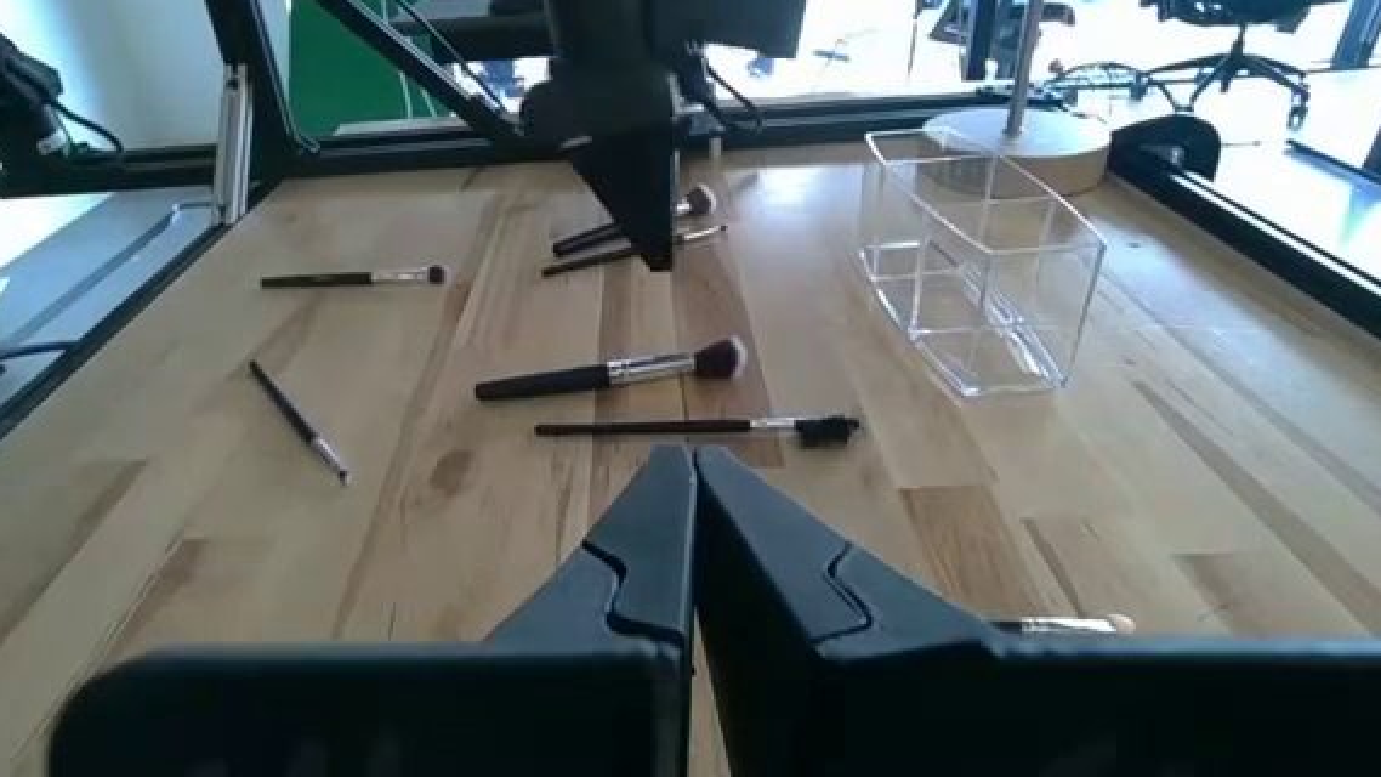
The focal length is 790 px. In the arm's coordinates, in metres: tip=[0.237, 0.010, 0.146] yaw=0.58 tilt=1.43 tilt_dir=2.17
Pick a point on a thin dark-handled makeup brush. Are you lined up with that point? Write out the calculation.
Thin dark-handled makeup brush: at (823, 433)
Going straight down, the gripper lands: below the picture
Gap right in the picture ≈ 0.068 m
Gap up in the picture ≈ 0.213 m
Picture right, in the arm's axes = (cos(yaw), sin(yaw)) = (cos(0.58), sin(0.58)) = (0.836, 0.548)
Picture up, in the arm's axes = (-sin(yaw), cos(yaw)) = (-0.548, 0.836)
Move = gap right × picture right + gap up × picture up = 0.068 × (0.836, 0.548) + 0.213 × (-0.548, 0.836) = (-0.060, 0.215) m
New position = tip + move = (0.237, 0.010) + (-0.060, 0.215) = (0.177, 0.225) m
Length of the move = √((-0.060)² + 0.215²) = 0.223 m
Lined up (within 0.02 m)? 0.223 ≥ 0.02, so no
